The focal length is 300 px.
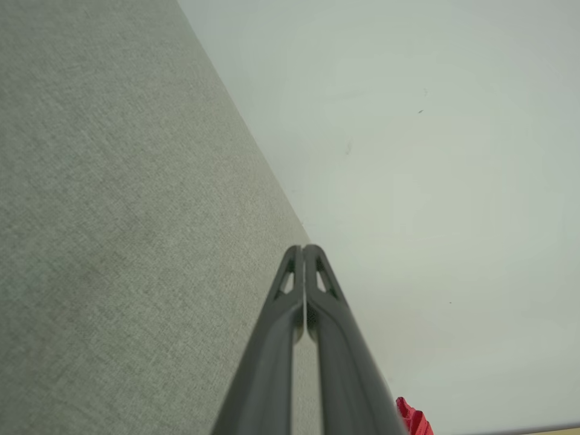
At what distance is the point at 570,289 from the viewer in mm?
747

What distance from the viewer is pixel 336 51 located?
539 mm

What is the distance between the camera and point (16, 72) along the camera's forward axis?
4.95 inches

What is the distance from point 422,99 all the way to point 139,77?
531mm

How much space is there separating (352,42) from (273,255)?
0.45 metres

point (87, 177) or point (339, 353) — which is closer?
point (339, 353)

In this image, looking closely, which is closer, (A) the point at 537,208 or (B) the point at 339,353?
(B) the point at 339,353

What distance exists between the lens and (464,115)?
22.48 inches

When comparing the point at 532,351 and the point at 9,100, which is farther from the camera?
the point at 532,351

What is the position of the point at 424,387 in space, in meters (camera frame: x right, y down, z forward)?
(0.506, 0.646, 1.123)

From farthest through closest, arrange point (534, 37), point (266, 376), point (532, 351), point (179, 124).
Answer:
point (532, 351)
point (534, 37)
point (179, 124)
point (266, 376)

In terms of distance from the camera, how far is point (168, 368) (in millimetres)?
153

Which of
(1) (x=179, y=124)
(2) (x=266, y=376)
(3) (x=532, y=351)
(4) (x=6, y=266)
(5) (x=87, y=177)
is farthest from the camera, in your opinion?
(3) (x=532, y=351)

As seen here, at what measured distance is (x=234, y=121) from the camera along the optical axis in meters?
0.32

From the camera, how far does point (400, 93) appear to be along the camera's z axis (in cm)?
56.4

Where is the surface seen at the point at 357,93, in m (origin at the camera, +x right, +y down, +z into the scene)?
(0.131, -0.243, 0.575)

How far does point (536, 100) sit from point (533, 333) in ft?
2.36

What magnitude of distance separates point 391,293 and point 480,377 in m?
0.54

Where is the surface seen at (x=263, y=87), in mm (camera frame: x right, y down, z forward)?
(-55, -262, 596)

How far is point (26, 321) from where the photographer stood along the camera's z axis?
10.8cm

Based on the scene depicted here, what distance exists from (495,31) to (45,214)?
66.8 cm

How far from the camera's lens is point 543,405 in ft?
3.52

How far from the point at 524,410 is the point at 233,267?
4.860 ft
